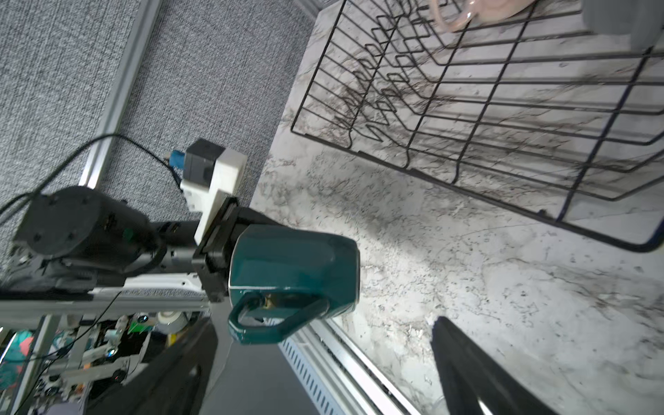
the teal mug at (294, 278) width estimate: 0.112m
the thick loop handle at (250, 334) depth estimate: 0.164m
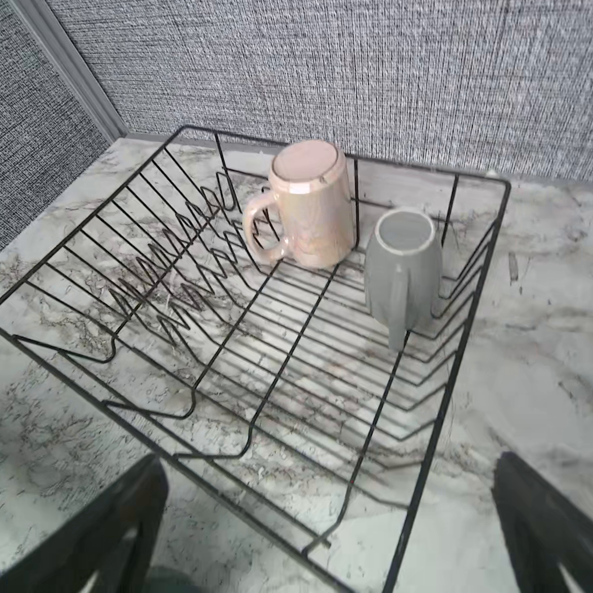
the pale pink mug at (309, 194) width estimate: 0.115m
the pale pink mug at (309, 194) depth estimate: 0.330m
